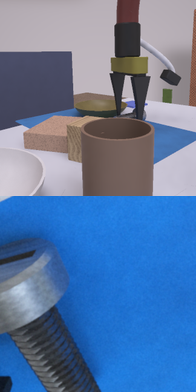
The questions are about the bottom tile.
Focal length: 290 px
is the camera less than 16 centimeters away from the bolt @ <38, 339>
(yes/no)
yes
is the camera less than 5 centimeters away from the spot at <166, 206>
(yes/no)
no
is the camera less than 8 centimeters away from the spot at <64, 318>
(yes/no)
no
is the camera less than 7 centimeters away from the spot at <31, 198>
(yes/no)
no
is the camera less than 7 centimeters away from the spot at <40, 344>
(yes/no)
no
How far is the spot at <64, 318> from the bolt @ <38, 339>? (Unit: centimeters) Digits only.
3.0
